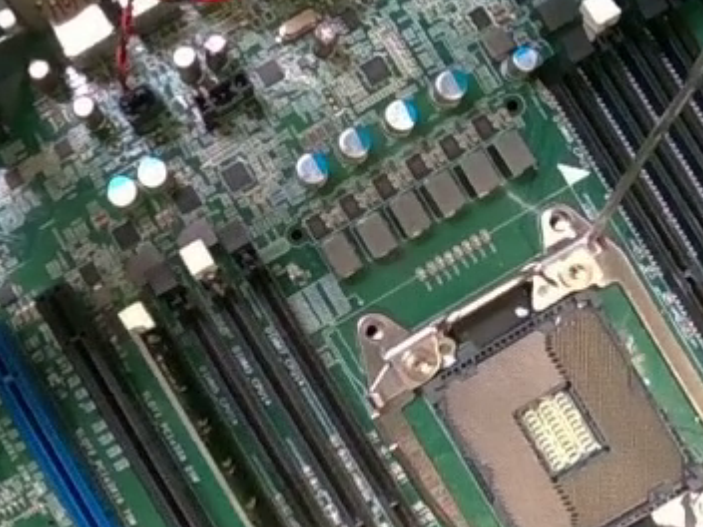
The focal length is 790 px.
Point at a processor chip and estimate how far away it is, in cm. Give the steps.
Pixel: (554, 420)
Edges: (483, 482), (642, 382)
Span in pixels = √((642 - 483)² + (482 - 382)²) = 188 px
Real span ≈ 4.9 cm
Depth = focal length × real span / span in pixels = 790 × 4.9 / 188 = 20.6 cm
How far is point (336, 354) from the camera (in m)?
0.209
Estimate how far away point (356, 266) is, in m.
0.201
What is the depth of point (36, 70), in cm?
20.0
